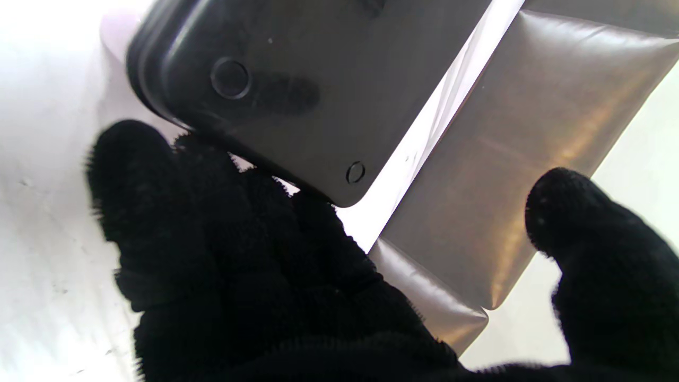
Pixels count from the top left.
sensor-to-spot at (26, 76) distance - 11.7 centimeters.
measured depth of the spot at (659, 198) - 29.0 centimeters.
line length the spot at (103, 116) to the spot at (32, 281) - 9.9 centimeters.
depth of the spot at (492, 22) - 39.2 centimeters.
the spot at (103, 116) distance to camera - 14.1 centimeters.
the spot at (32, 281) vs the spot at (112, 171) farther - The spot at (32, 281).
